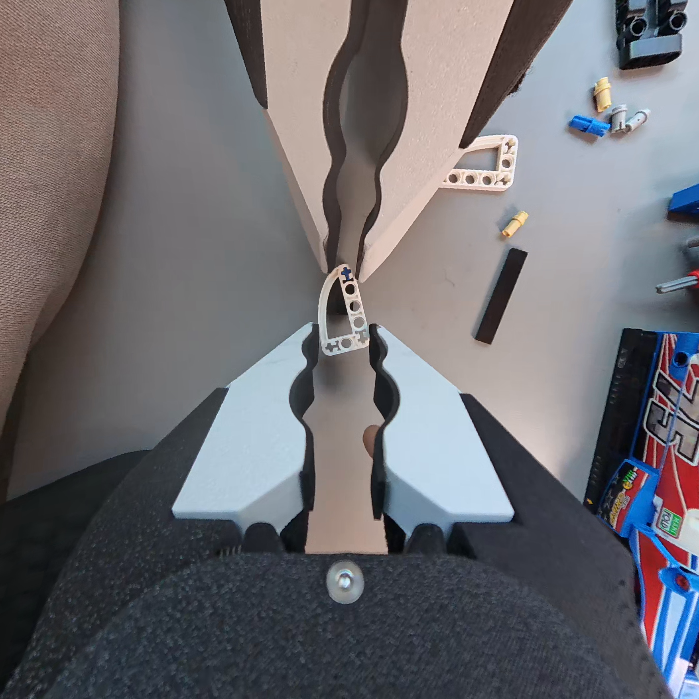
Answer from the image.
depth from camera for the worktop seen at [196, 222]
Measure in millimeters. 167 mm
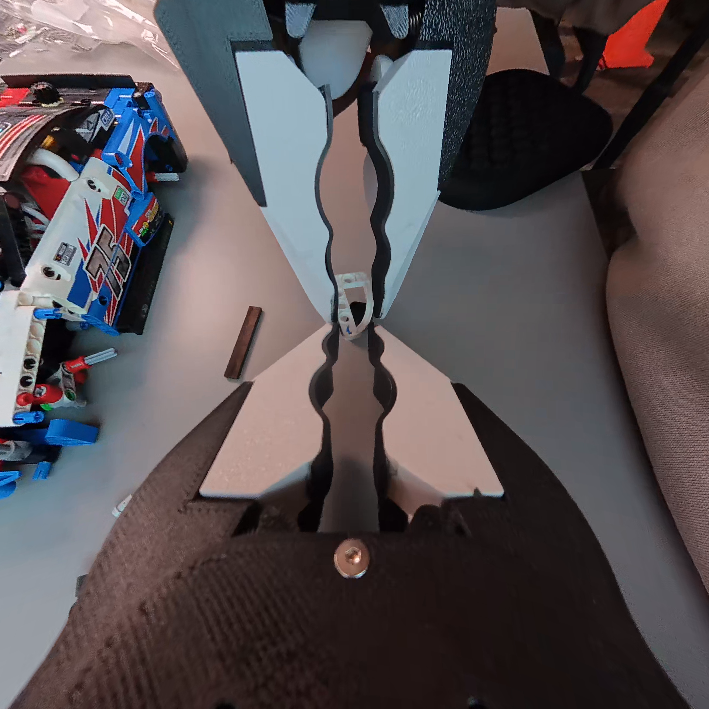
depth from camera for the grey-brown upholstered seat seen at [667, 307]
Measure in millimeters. 136 mm
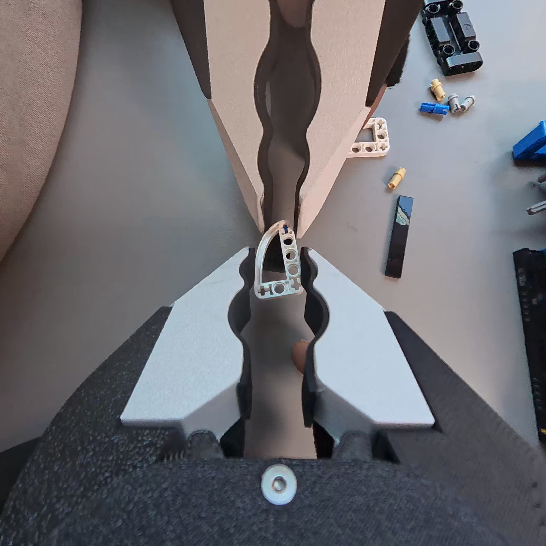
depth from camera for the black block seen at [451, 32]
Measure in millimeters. 191 mm
